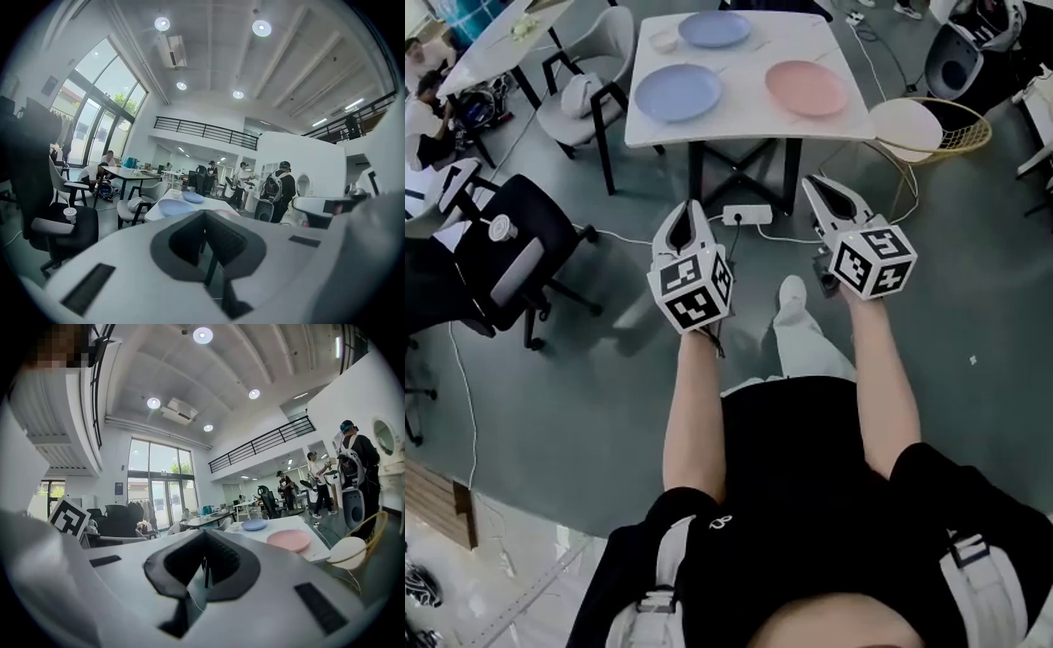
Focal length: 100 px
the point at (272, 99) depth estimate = 4.51 m
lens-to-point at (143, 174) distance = 1.51 m
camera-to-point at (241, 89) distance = 4.59 m
